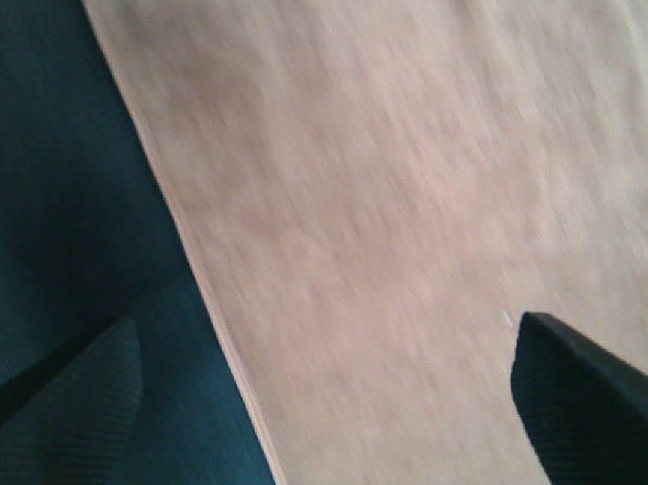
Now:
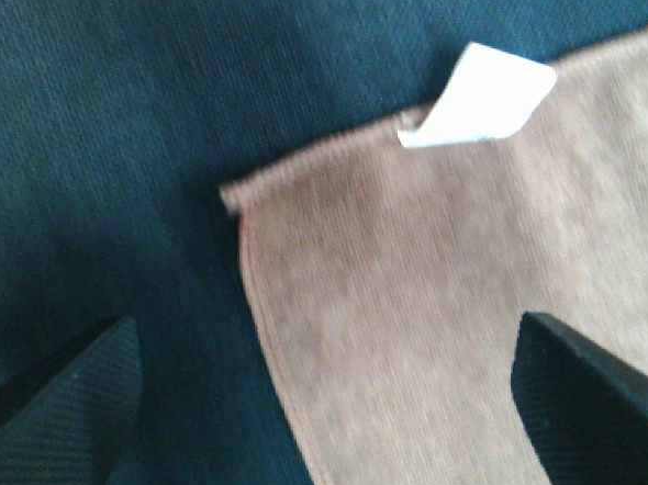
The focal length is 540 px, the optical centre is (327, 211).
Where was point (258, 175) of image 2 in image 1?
out of view
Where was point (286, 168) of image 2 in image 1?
out of view
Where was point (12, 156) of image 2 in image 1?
out of view
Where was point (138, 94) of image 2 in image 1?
out of view
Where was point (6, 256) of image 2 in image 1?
out of view
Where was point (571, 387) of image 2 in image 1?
on the gripper
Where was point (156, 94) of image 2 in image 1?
out of view
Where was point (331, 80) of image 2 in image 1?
out of view
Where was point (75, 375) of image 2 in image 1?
on the gripper
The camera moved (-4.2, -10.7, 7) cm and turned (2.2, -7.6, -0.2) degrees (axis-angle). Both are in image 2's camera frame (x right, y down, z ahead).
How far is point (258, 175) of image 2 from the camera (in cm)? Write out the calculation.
Same point in image 1: out of view, so can't triangulate
Estimated depth ≈ 14.2 cm
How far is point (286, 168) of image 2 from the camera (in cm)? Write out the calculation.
Same point in image 1: out of view, so can't triangulate
Estimated depth ≈ 14.3 cm
